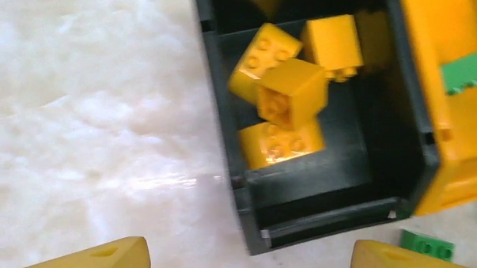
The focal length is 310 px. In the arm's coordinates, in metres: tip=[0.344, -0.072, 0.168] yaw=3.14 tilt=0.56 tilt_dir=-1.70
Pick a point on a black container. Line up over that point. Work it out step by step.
Black container: at (375, 169)
Where the gripper would land: (239, 217)
Error right in the picture ≈ 0.108 m
Error up in the picture ≈ 0.027 m
Picture right, in the arm's axes = (cos(yaw), sin(yaw)) = (cos(3.14), sin(3.14)) = (-1.000, 0.002)
Picture up, in the arm's axes = (-sin(yaw), cos(yaw)) = (-0.002, -1.000)
Move = error right × picture right + error up × picture up = 0.108 × (-1.000, 0.002) + 0.027 × (-0.002, -1.000) = (-0.108, -0.027) m
Target = tip + move = (0.344, -0.072) + (-0.108, -0.027) = (0.236, -0.099) m
Length of the move = √((-0.108)² + (-0.027)²) = 0.111 m
Lined up before moving (within 0.02 m)? 0.111 ≥ 0.02, so no
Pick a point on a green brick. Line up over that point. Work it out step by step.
Green brick: at (422, 244)
Where the gripper would land: (239, 217)
Error right in the picture ≈ 0.140 m
Error up in the picture ≈ -0.030 m
Picture right, in the arm's axes = (cos(yaw), sin(yaw)) = (cos(3.14), sin(3.14)) = (-1.000, 0.002)
Picture up, in the arm's axes = (-sin(yaw), cos(yaw)) = (-0.002, -1.000)
Move = error right × picture right + error up × picture up = 0.140 × (-1.000, 0.002) + (-0.030) × (-0.002, -1.000) = (-0.140, 0.030) m
Target = tip + move = (0.344, -0.072) + (-0.140, 0.030) = (0.204, -0.042) m
Length of the move = √((-0.140)² + 0.030²) = 0.143 m
Lined up before moving (within 0.02 m)? 0.143 ≥ 0.02, so no
